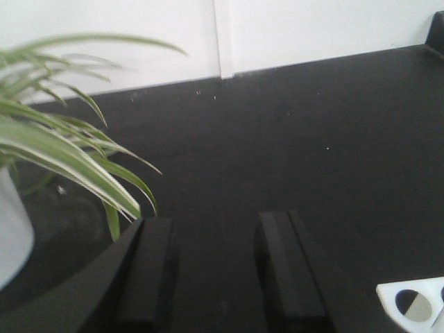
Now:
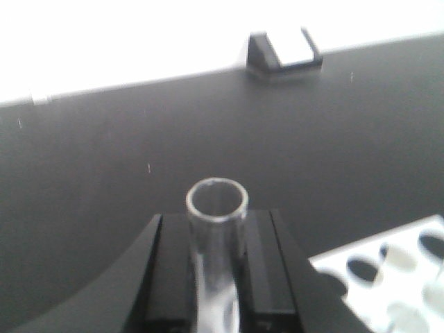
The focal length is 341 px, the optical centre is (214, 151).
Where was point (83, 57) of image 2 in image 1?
[266, 39]
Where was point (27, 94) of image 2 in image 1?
[217, 72]
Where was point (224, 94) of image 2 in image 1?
[401, 77]
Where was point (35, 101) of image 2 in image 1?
[223, 79]
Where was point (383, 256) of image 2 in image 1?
out of view
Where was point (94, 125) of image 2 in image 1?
[274, 103]
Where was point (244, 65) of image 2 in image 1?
[423, 44]
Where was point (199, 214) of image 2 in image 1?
moved
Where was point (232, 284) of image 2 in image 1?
out of view
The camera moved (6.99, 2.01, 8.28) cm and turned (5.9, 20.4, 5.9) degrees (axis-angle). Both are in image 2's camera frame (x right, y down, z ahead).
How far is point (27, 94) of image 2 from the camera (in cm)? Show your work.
In image 1: (217, 72)
Lens distortion: small
Corrected for the turn = (217, 72) rotated by (-5.9, -20.4, -5.9) degrees = (85, 111)
Shift in x = 85 - 27 = 58 px
Pixels from centre = 85 - 214 = -129 px
Depth = (focal length × move right - pixels from centre × move ahead) / shift = (341 × 6.99 - (-129) × 8.28) / 58 = (2383.59 - (-1068.12)) / 58 = 3451.71 / 58 = 59.5 cm
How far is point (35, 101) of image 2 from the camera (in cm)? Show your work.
In image 1: (223, 79)
Lens distortion: small
Corrected for the turn = (223, 79) rotated by (-5.9, -20.4, -5.9) degrees = (92, 118)
Shift in x = 92 - 35 = 57 px
Pixels from centre = 92 - 214 = -122 px
Depth = (focal length × move right - pixels from centre × move ahead) / shift = (341 × 6.99 - (-122) × 8.28) / 57 = (2383.59 - (-1010.16)) / 57 = 3393.75 / 57 = 59.5 cm
